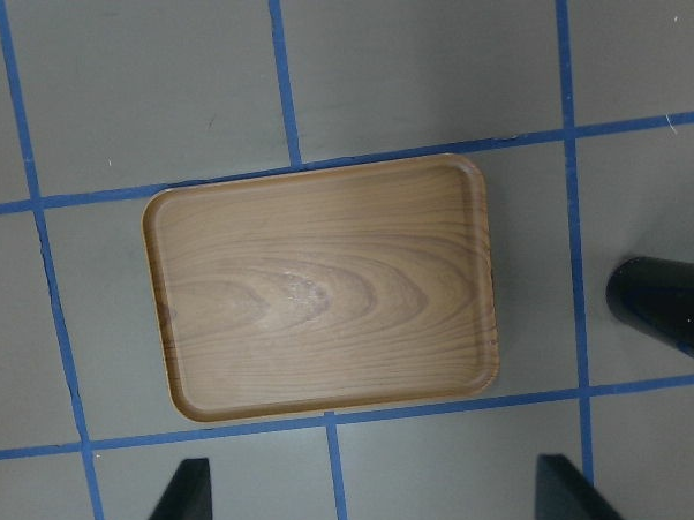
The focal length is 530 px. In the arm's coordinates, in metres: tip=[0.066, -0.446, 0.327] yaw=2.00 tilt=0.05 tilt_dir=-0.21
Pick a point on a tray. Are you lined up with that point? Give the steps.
Tray: at (329, 288)
Where the gripper would land: (353, 287)
Offset right in the image ≈ -0.022 m
Offset up in the image ≈ -0.001 m
Image right, in the arm's axes = (cos(yaw), sin(yaw)) = (cos(2.00), sin(2.00)) = (-0.416, 0.909)
Image up, in the arm's axes = (-sin(yaw), cos(yaw)) = (-0.909, -0.416)
Move = offset right × image right + offset up × image up = -0.022 × (-0.416, 0.909) + (-0.001) × (-0.909, -0.416) = (0.010, -0.020) m
Target = tip + move = (0.066, -0.446) + (0.010, -0.020) = (0.076, -0.466) m
Distance to move = √(0.010² + (-0.020)²) = 0.022 m
Lined up (within 0.02 m)? 0.022 ≥ 0.02, so no
